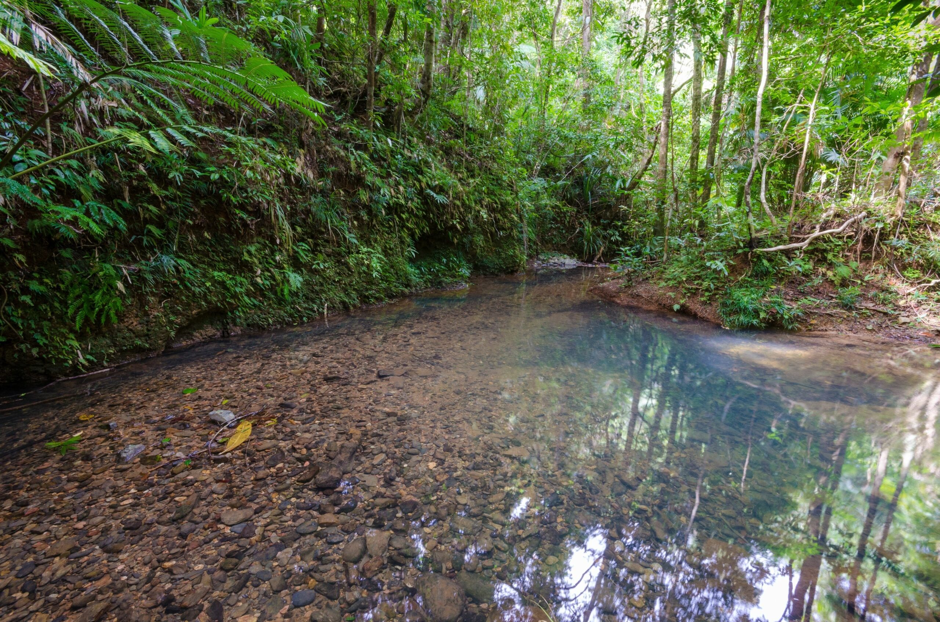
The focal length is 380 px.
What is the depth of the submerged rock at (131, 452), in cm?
224.6
